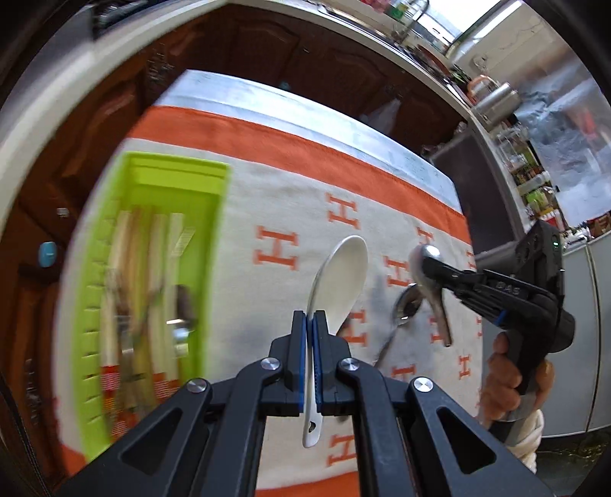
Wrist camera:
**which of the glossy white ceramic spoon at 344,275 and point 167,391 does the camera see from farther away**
Of the glossy white ceramic spoon at 344,275 and point 167,391, the camera is farther from point 167,391.

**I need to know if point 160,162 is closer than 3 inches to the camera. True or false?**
False

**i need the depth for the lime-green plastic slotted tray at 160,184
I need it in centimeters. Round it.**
Relative to the camera, the lime-green plastic slotted tray at 160,184 sits at a depth of 21 centimeters.

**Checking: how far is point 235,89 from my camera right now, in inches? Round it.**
Point 235,89 appears at a camera distance of 12 inches.

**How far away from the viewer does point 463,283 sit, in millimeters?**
Along the camera's viewing axis, point 463,283 is 186 millimeters out.

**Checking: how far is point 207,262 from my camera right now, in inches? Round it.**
From the lens, point 207,262 is about 8 inches away.

